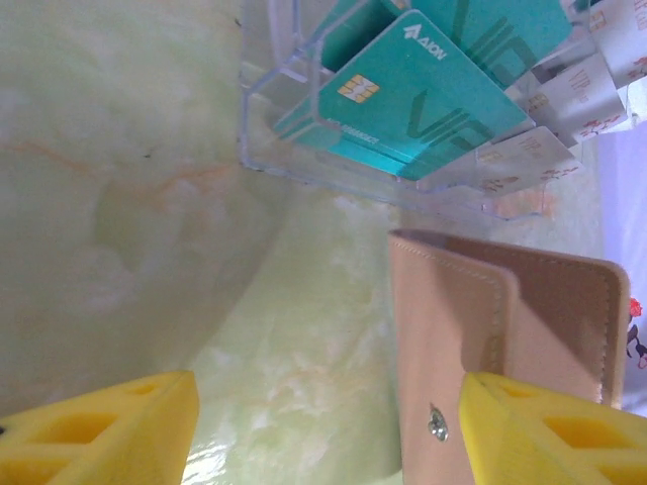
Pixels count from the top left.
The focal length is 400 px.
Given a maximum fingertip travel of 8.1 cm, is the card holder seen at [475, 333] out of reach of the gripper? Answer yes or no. no
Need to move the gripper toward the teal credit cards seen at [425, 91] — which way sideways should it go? right
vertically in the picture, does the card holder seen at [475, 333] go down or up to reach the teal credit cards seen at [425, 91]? up
